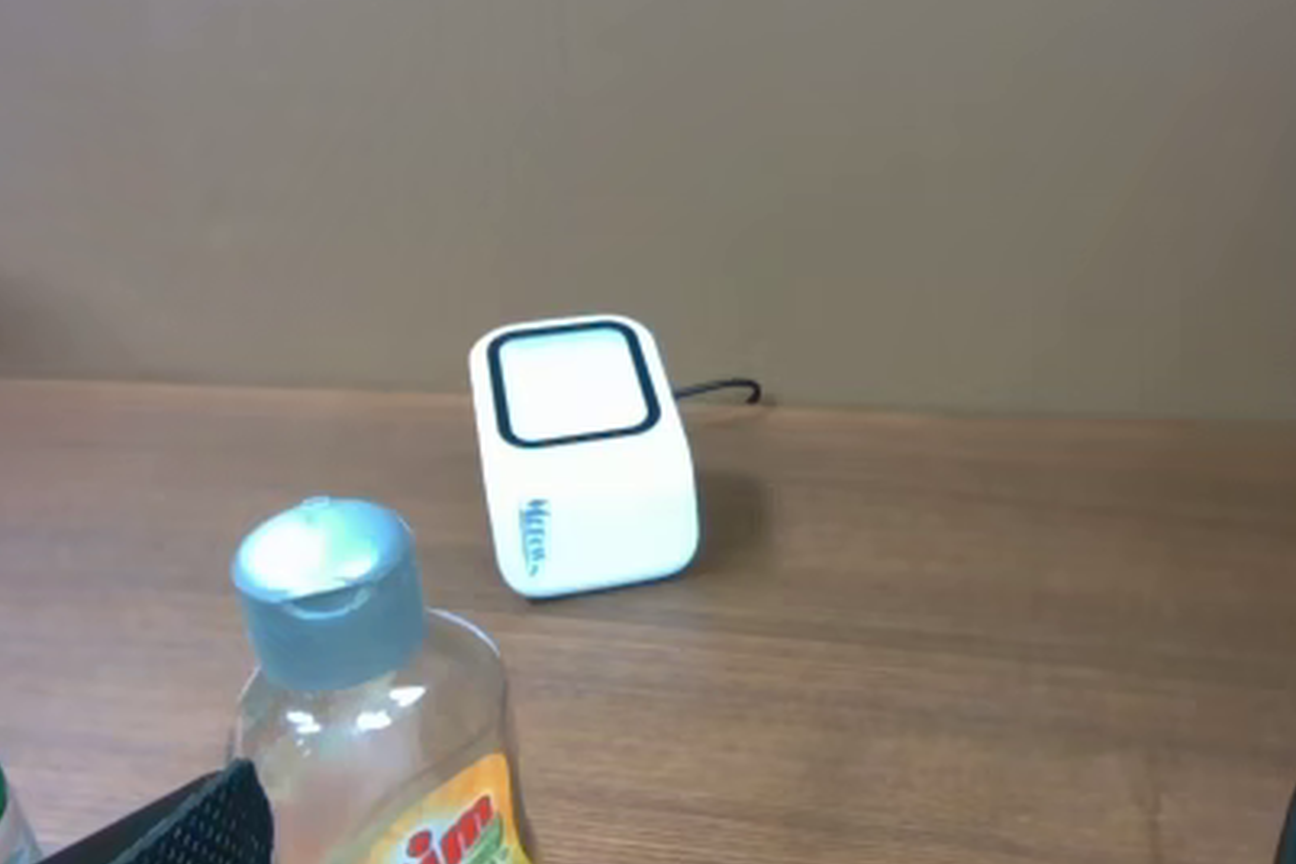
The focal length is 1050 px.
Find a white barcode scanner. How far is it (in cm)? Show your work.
Position in the image: (578, 427)
Opposite edges: (485, 467), (686, 438)
Apparent span = sqrt((686 - 485)^2 + (467 - 438)^2) = 203 px
Actual span: about 8.7 cm
Depth = focal length * actual span / apparent span = 1050 * 8.7 / 203 = 45.0 cm
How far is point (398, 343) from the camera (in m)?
0.67
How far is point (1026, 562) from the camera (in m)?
0.48
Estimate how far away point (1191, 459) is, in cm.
56.7
